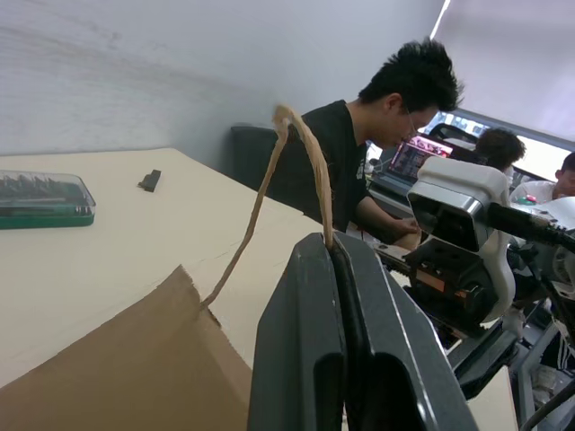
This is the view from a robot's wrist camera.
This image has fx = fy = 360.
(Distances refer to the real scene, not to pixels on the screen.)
Between the spot at (83, 206) and the spot at (443, 188), the distance is 47.3 centimeters.
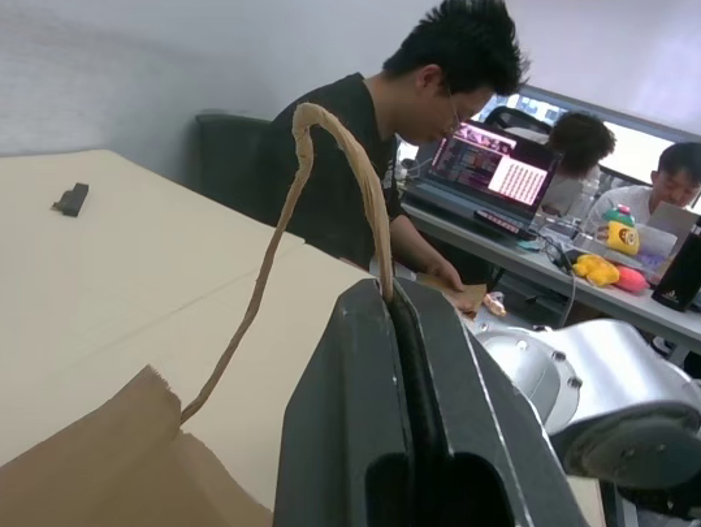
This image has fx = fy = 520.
Between the spot at (509, 357) and the spot at (611, 238), the distance is 131.4 centimeters.
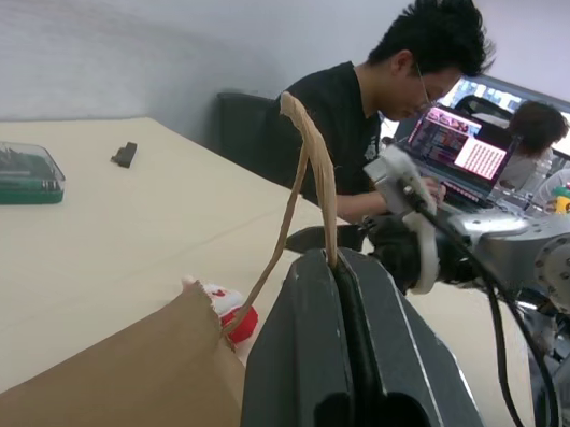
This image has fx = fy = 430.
Between the spot at (309, 131) and the person at (370, 109), the distance is 92.4 centimeters.
